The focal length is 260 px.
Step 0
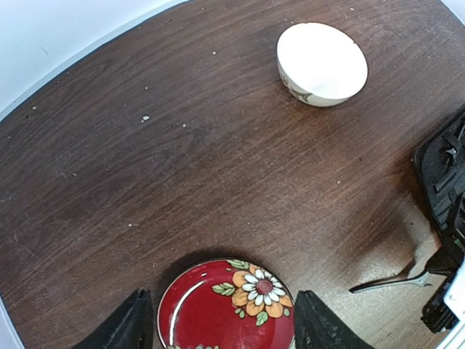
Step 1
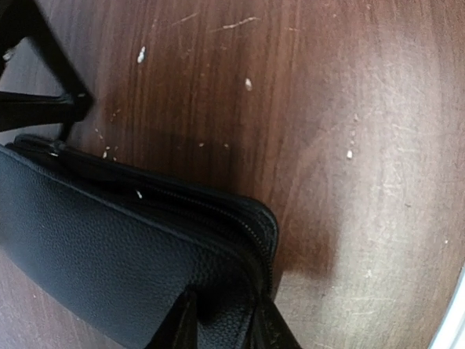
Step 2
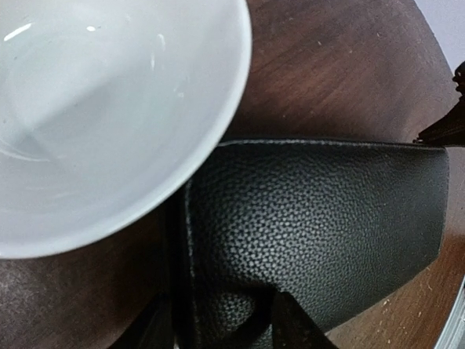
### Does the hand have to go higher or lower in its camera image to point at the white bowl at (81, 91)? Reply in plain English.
For the fingers to point right at the white bowl at (81, 91), the wrist-cam view says move up.

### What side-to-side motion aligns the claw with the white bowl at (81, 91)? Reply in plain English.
The TCP must translate sideways to align with the white bowl at (81, 91), by 0.061 m left.

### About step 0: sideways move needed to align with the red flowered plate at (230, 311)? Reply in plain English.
Taken left-right from the claw, the red flowered plate at (230, 311) is located 0.008 m right.

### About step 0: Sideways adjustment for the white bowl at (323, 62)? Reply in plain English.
Measured sideways from the fingers, the position of the white bowl at (323, 62) is 0.122 m right.

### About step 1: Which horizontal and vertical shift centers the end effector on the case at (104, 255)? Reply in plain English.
Aligning the claw with the case at (104, 255) in the gripper's own frame takes 0.049 m left and 0.014 m up.

